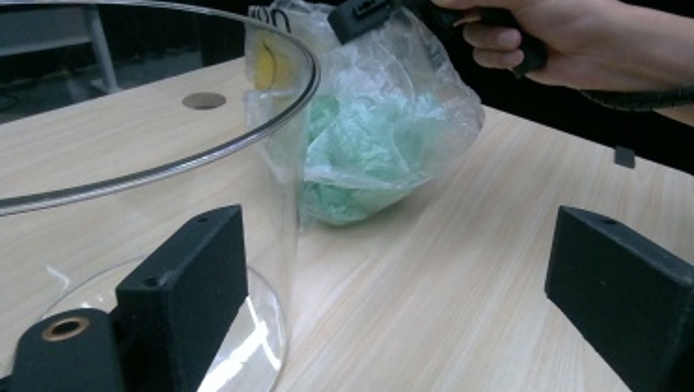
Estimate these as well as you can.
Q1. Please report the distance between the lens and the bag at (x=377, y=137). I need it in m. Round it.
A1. Approximately 0.28 m.

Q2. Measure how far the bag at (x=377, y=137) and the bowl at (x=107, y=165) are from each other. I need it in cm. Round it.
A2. Approximately 16 cm.

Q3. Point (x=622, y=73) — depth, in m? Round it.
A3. Approximately 0.26 m.

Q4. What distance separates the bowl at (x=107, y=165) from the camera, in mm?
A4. Approximately 182 mm.

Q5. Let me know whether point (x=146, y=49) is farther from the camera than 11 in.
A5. No.

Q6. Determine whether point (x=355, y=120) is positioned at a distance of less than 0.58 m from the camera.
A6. Yes.

